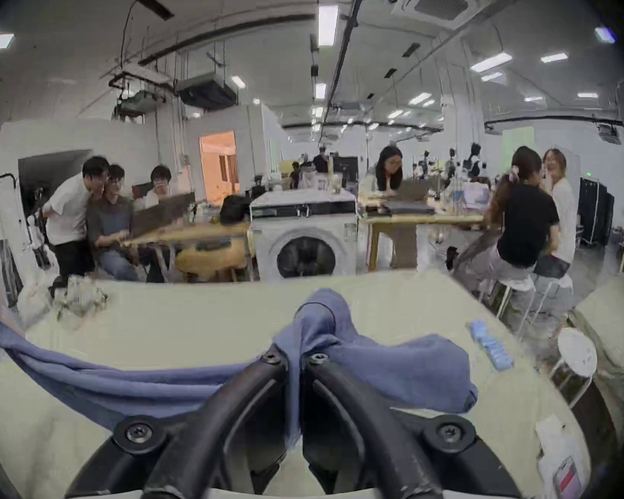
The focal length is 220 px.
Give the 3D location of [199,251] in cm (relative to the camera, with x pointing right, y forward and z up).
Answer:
(-97.6, 170.8, -1.8)

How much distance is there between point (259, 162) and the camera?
556.1 centimetres

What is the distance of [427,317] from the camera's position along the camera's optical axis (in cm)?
59.7

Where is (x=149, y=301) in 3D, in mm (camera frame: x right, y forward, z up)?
(-682, 723, -223)

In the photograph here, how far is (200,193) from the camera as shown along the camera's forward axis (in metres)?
5.525

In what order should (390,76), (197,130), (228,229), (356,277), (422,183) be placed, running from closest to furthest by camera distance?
(356,277) → (228,229) → (422,183) → (197,130) → (390,76)

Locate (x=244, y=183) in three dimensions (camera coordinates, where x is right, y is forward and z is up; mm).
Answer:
(-1883, 5696, 1861)

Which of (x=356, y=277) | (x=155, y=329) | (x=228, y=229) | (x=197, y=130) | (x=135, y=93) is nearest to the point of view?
(x=155, y=329)

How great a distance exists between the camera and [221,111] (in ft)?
16.029

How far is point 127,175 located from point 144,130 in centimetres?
146.7

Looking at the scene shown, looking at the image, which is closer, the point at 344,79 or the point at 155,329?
the point at 155,329

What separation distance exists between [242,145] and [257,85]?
2.402 m

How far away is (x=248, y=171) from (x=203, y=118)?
2.117m

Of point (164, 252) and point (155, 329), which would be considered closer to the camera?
point (155, 329)

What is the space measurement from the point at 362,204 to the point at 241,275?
37.05 inches

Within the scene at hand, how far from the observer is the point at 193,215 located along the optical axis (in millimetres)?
1261

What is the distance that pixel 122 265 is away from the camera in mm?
1123

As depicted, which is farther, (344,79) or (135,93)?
(344,79)

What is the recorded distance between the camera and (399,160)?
65.70 inches

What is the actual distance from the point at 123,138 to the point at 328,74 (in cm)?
624.8

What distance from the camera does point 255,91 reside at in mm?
5611

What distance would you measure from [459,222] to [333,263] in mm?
822

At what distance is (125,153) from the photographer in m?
3.523
